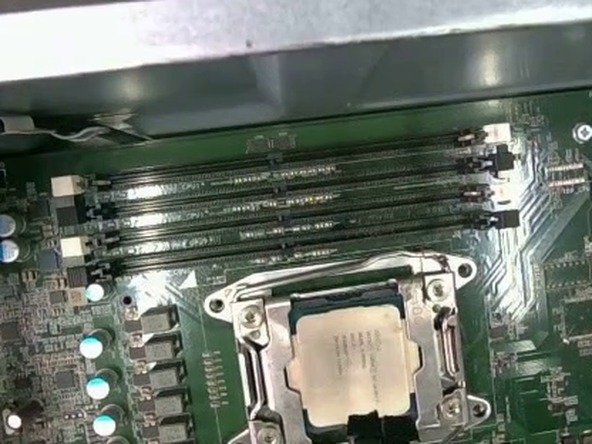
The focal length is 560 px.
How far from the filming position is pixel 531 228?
21.3 centimetres

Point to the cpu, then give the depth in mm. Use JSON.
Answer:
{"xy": [345, 362], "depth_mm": 209}

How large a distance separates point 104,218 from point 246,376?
77 millimetres

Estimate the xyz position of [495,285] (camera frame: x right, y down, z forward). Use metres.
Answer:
(0.079, 0.025, 0.215)

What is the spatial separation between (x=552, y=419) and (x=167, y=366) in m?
0.154

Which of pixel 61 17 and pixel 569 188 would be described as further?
pixel 569 188

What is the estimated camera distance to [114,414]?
0.213 m

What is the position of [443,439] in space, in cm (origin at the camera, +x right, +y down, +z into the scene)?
(5.8, 8.6, 21.7)

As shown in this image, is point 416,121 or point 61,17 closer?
point 61,17

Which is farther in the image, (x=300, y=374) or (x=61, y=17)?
(x=300, y=374)

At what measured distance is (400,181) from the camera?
8.28 inches

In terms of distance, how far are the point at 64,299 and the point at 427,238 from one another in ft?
0.450

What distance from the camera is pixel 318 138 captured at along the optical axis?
210 mm

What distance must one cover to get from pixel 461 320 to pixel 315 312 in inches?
2.30

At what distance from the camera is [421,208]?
0.693 feet

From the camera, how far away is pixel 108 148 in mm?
211

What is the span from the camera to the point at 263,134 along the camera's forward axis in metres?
0.203

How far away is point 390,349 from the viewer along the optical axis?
0.209 m
